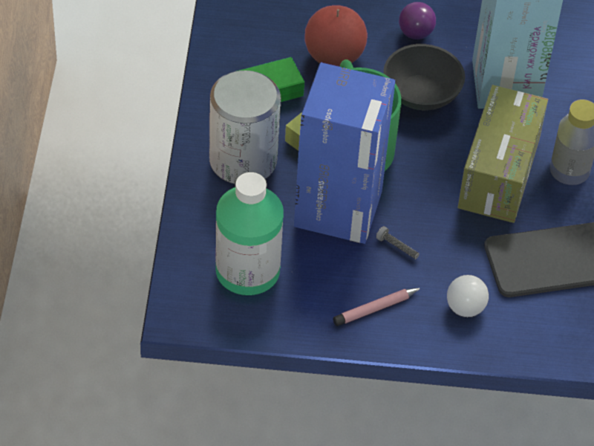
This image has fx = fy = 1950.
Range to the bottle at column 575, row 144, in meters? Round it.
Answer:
approx. 2.1 metres
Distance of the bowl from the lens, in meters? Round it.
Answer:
approx. 2.2 metres
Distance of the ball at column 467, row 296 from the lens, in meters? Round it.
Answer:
approx. 2.0 metres
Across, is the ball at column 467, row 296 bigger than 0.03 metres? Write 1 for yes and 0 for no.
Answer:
1
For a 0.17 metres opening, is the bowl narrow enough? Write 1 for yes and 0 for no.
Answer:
1
